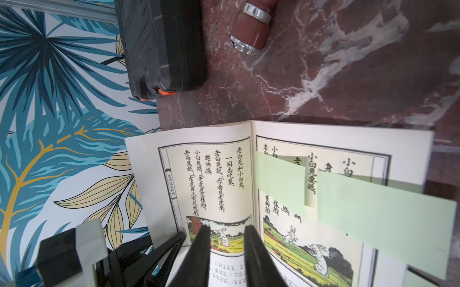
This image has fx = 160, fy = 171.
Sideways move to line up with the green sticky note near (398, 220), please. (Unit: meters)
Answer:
0.126 m right or so.
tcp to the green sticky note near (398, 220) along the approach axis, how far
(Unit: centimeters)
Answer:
About 2.0 cm, forward only.
